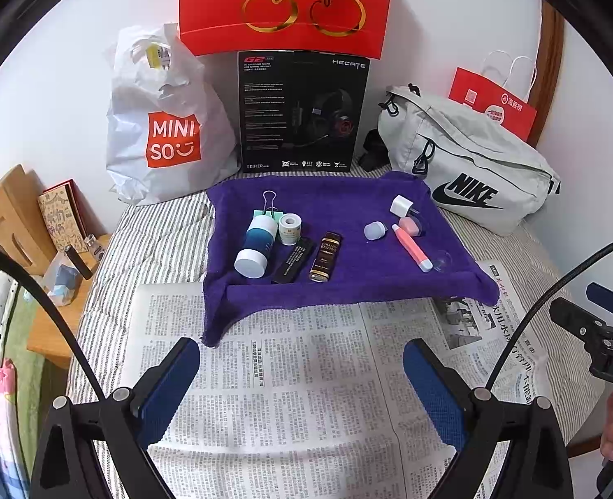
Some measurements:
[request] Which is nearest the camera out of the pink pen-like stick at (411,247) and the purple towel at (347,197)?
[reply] The pink pen-like stick.
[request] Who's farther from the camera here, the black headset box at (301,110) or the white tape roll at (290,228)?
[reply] The black headset box.
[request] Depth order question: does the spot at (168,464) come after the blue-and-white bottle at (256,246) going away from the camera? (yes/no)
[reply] No.
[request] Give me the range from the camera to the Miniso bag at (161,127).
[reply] 29.0 cm.
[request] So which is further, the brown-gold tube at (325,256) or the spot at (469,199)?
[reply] The spot at (469,199).
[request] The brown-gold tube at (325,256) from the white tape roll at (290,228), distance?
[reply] 5.5 cm.
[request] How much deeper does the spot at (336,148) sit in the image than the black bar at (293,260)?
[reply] 14.6 cm.
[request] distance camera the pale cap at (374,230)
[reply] 33.8 cm.
